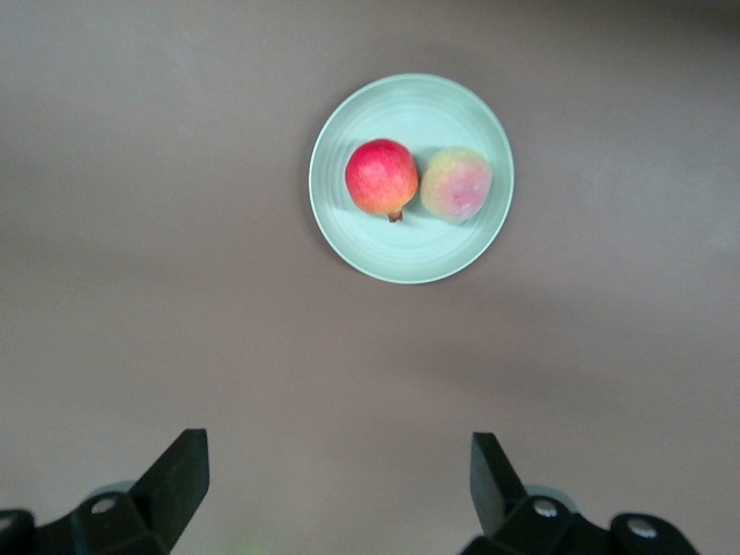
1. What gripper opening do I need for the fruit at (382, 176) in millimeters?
76 mm
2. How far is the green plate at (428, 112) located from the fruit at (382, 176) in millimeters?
113 mm
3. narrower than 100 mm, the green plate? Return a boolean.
false
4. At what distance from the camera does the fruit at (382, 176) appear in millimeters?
436 mm
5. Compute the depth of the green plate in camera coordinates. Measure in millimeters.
492 mm
